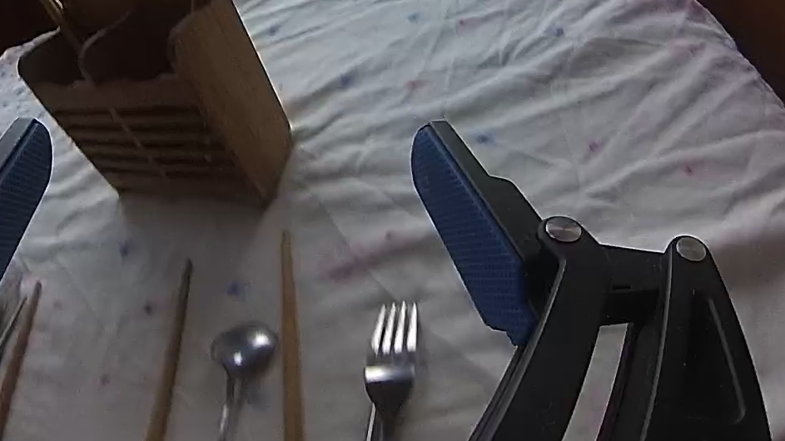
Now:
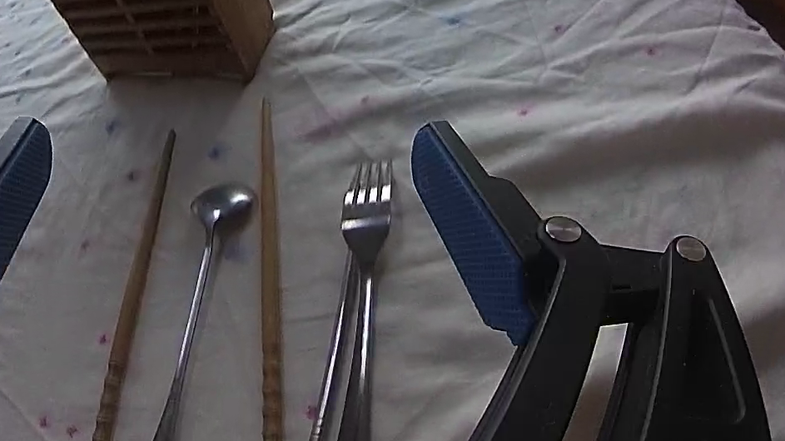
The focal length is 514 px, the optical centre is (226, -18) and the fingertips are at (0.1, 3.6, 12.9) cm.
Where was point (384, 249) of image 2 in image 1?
[408, 400]
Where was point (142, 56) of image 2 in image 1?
[154, 177]
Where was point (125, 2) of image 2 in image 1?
[132, 131]
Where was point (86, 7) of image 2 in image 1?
[91, 130]
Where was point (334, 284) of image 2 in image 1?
[357, 433]
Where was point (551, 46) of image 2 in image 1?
[586, 168]
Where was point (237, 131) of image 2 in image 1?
[256, 265]
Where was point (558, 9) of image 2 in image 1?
[593, 122]
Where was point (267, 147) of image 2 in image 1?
[288, 285]
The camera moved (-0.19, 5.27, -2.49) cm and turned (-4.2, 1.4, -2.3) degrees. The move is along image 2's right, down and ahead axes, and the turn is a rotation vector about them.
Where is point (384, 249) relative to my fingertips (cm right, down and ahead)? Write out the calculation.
In image 1: (408, 400)
Lens distortion: too large to triangulate
Estimated depth ≈ 19.3 cm
Right of the camera ≈ 6.8 cm
Down from the camera ≈ 11.6 cm
Offset = (right, down, depth) - fingertips = (6.8, 11.6, 19.3) - (0.1, 3.6, 12.9) = (6.7, 8.0, 6.4) cm
If I closed now, would that point be between the fingertips? no
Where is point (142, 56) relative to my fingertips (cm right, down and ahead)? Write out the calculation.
In image 1: (154, 177)
Lens distortion: too large to triangulate
Estimated depth ≈ 36.0 cm
Right of the camera = (x - centre x) * depth / focal length = (142 - 226) * 36.0 / 514 = -5.9 cm
Down from the camera = (y - centre y) * depth / focal length = (56 - (-18)) * 36.0 / 514 = 5.2 cm
Offset = (right, down, depth) - fingertips = (-5.9, 5.2, 36.0) - (0.1, 3.6, 12.9) = (-6.0, 1.6, 23.1) cm
If I closed now, would that point be between the fingertips? no
